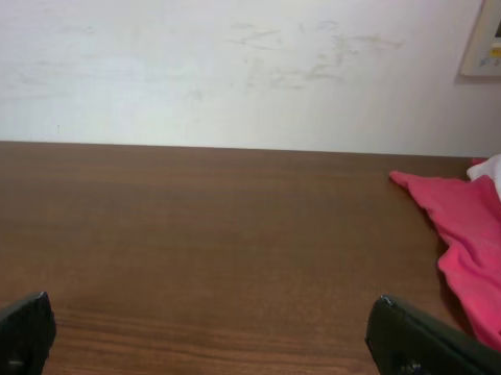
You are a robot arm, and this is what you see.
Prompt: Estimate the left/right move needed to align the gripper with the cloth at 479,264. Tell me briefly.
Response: I'd say 27.5cm to the right.

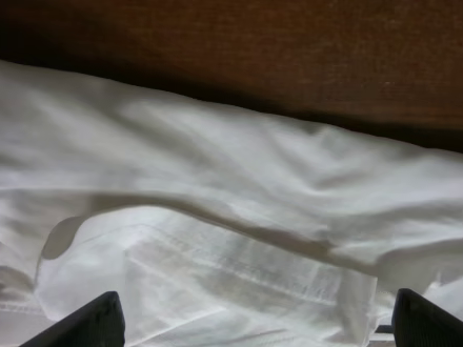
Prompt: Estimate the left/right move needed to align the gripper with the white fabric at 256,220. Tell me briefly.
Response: I'd say 0.2cm to the left.

